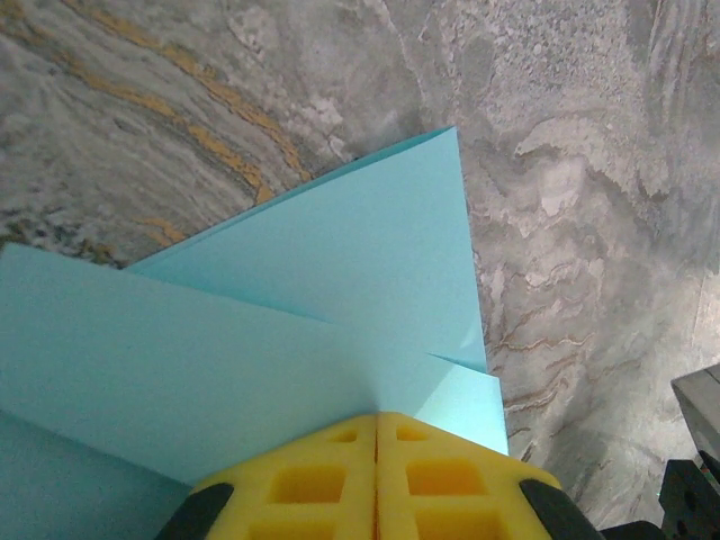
Measured from the fingertips, the half-folded paper plane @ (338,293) is 1.4 inches away.
